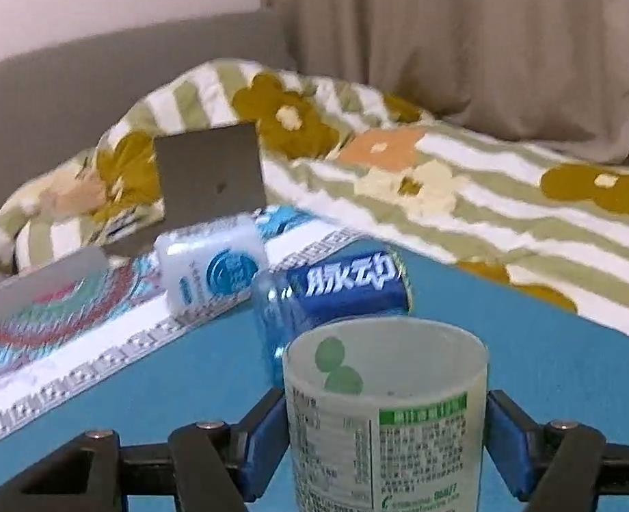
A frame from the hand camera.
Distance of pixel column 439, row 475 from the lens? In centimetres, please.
10.5 centimetres

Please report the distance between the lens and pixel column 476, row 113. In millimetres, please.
1477 millimetres

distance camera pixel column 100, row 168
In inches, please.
46.7 inches

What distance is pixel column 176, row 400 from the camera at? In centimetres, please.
29.4 centimetres

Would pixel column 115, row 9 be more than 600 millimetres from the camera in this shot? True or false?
True

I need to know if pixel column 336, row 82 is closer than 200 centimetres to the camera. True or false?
True

